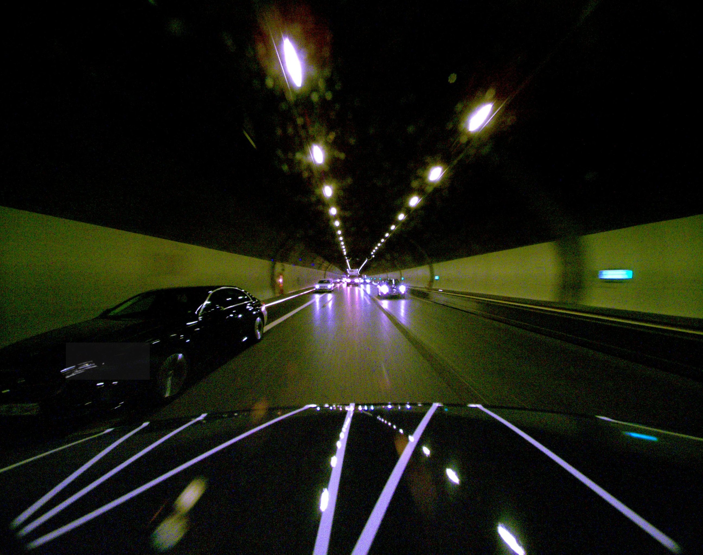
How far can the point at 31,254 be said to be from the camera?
17.2ft

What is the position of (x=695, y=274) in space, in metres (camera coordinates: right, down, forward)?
(10.03, -0.17, 7.23)

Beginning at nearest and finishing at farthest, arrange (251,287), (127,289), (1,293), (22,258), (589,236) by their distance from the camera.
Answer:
(1,293) < (22,258) < (127,289) < (589,236) < (251,287)

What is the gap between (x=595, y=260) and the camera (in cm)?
1016

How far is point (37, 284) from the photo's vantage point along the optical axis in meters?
5.33

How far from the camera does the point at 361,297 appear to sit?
19793mm

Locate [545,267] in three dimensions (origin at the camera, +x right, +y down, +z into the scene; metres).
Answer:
(10.02, -0.68, 12.87)

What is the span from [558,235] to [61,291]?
17628 mm

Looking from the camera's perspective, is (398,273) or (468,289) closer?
(468,289)

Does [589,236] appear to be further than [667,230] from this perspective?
Yes

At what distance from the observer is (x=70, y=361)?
2.73 m

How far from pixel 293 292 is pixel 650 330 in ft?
80.3

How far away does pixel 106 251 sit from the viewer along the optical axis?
680cm

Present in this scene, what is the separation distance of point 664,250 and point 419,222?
1700 centimetres

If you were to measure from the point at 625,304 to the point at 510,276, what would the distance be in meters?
6.95

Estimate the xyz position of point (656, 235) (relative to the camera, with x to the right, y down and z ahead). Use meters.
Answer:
(9.83, -1.46, 8.00)

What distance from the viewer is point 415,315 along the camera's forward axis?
10215mm

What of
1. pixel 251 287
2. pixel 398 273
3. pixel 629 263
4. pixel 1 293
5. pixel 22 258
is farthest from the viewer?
pixel 398 273

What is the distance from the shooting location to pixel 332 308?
43.9 feet

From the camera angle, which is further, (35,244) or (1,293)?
(35,244)

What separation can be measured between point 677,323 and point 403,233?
24792 mm

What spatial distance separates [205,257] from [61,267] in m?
5.51

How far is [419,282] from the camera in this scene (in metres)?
37.4
